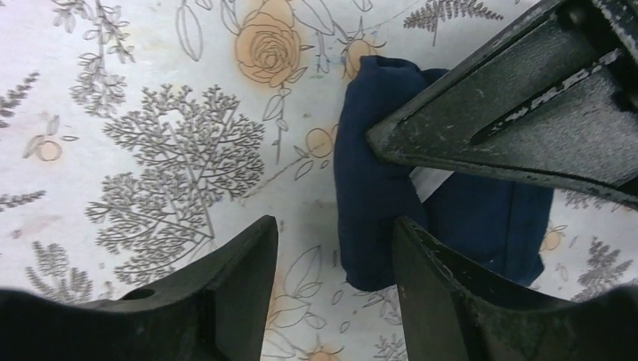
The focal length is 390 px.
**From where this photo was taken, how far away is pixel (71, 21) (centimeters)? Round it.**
roughly 14 centimeters

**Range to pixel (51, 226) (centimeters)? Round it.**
roughly 15 centimeters

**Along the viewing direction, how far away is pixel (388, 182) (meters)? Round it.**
roughly 0.15 meters

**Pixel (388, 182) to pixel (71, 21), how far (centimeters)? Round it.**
roughly 13 centimeters

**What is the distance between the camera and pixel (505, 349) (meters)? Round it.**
roughly 0.05 meters

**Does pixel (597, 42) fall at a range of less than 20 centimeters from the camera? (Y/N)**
Y

